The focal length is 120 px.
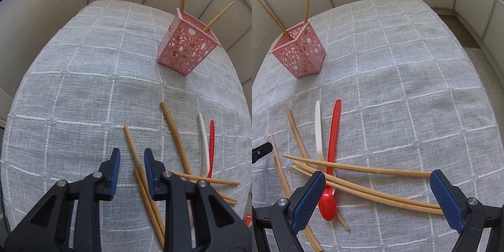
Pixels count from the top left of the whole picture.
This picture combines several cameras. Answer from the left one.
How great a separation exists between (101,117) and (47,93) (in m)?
0.079

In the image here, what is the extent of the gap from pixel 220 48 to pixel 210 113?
0.389 metres

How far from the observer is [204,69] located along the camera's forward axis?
20.6 cm

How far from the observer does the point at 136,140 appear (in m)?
0.136

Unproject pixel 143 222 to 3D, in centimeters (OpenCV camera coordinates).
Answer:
(2.0, 12.2, 11.2)

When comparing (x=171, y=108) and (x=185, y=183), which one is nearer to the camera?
(x=185, y=183)

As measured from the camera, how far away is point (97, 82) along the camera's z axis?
14.2 centimetres

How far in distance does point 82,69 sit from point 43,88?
59 millimetres

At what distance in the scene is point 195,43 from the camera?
0.116 metres

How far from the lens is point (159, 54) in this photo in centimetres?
16.6

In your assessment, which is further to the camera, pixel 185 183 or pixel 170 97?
pixel 170 97

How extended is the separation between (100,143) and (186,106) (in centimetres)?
13.2

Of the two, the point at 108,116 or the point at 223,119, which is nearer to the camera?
the point at 108,116

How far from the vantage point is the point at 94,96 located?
0.450 feet

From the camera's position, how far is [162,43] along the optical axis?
0.551 ft

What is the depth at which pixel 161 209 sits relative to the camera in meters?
0.121

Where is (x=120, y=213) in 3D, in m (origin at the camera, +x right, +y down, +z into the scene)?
(-0.008, 0.101, 0.111)
